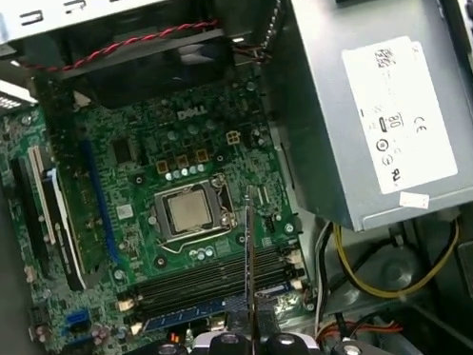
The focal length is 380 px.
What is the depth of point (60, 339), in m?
0.326
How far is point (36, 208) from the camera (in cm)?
32.9
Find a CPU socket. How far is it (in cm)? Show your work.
Position in the image: (195, 210)
Endpoints: (158, 223), (230, 202)
Span in pixels = sqrt((230 - 158)^2 + (223 - 202)^2) = 75 px
Actual span ≈ 6.6 cm
Depth = focal length * actual span / span in pixels = 380 * 6.6 / 75 = 33.4 cm
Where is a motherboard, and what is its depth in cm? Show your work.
Position in the image: (126, 196)
Endpoints: (17, 235), (283, 181)
Span in pixels = sqrt((283 - 17)^2 + (235 - 181)^2) = 271 px
Actual span ≈ 24.2 cm
Depth = focal length * actual span / span in pixels = 380 * 24.2 / 271 = 33.9 cm
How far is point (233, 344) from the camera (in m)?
0.110
